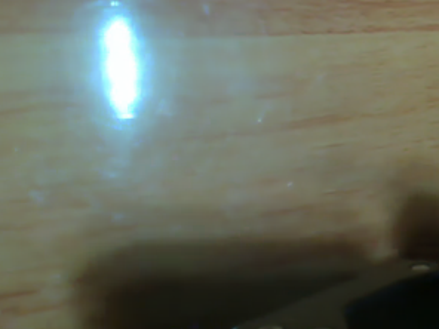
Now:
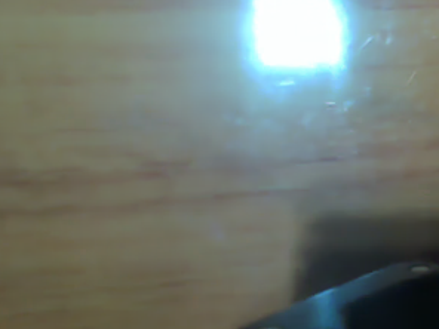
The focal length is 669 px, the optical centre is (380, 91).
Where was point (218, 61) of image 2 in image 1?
[80, 120]
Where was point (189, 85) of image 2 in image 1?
[28, 162]
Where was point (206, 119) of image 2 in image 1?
[61, 218]
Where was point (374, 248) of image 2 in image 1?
out of view
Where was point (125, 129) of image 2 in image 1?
out of view
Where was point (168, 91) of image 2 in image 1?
out of view
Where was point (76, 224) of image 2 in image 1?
out of view
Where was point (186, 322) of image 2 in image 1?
out of view
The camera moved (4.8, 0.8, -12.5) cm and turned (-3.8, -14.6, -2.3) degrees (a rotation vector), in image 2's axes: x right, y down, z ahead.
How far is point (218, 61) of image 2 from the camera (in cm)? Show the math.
Match in image 1: (80, 120)
Lens distortion: small
With the camera's turn undone = (80, 120) rotated by (3.8, 14.6, 2.3) degrees = (267, 67)
Shift in x = 267 - 218 = 49 px
Pixels from centre = 267 - 380 = -113 px
Depth = (focal length · move right - pixels from centre · move ahead) / shift = (669 · 4.8 - (-113) · (-12.5)) / 49 = (3211.2 - 1412.5) / 49 = 1798.7 / 49 = 36.7 cm
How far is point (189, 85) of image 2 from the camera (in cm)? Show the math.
Match in image 1: (28, 162)
Lens distortion: small
With the camera's turn undone = (28, 162) rotated by (3.8, 14.6, 2.3) degrees = (223, 103)
Shift in x = 223 - 189 = 34 px
Pixels from centre = 223 - 380 = -157 px
Depth = (focal length · move right - pixels from centre · move ahead) / shift = (669 · 4.8 - (-157) · (-12.5)) / 34 = (3211.2 - 1962.5) / 34 = 1248.7 / 34 = 36.7 cm
